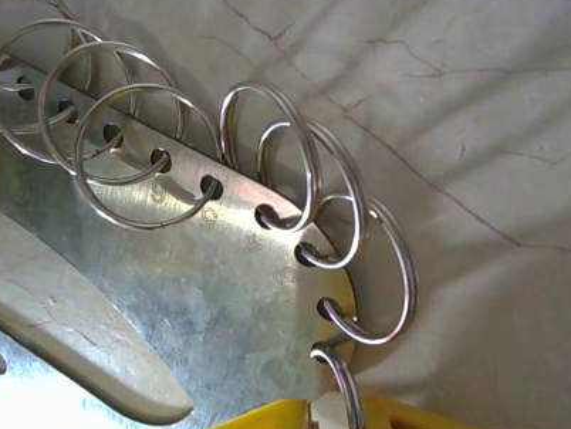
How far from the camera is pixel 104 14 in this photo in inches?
3.68

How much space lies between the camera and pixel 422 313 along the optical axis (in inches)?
3.31

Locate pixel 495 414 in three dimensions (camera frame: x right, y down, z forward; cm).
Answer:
(3.2, 3.1, 8.3)

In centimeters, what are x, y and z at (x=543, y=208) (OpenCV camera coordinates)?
(3.4, -0.1, 7.2)

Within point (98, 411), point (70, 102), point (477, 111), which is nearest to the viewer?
point (477, 111)

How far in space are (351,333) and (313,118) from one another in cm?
3.4

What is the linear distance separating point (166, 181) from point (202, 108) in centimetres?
1.5

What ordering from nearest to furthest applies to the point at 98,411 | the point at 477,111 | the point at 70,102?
the point at 477,111 < the point at 70,102 < the point at 98,411

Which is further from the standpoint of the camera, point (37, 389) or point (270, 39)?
point (37, 389)

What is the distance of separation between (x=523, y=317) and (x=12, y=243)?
0.102 metres

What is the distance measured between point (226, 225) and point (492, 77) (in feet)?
0.158

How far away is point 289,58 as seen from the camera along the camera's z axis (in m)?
0.081

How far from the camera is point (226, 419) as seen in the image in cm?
11.0

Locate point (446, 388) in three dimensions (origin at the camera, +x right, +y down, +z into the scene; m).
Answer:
(0.025, 0.027, 0.086)

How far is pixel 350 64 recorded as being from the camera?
0.254 ft

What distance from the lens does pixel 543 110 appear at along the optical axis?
6.8 centimetres

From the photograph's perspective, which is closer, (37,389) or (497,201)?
(497,201)

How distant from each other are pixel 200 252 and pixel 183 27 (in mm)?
37

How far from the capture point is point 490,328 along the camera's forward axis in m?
0.080

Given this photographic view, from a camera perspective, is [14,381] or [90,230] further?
[14,381]

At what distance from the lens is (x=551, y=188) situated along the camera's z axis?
7.0 cm

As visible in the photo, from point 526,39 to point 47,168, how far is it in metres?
0.088

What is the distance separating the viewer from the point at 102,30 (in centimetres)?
9.5
